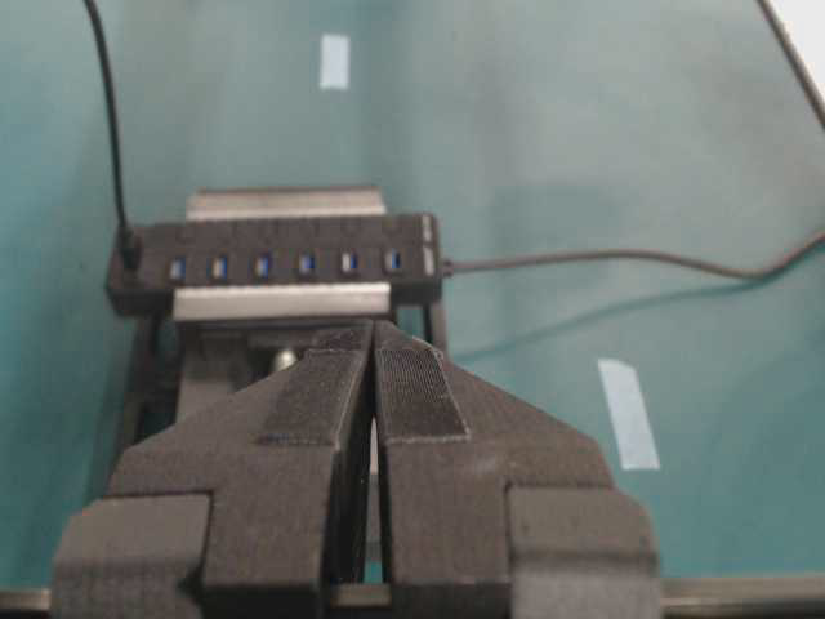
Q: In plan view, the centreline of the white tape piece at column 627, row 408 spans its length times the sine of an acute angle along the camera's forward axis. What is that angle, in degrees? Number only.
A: 87
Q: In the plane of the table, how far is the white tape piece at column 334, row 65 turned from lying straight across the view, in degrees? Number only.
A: 87
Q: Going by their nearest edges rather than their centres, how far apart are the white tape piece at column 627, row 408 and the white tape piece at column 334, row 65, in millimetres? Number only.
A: 262
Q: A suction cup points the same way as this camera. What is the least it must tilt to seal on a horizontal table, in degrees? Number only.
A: 37
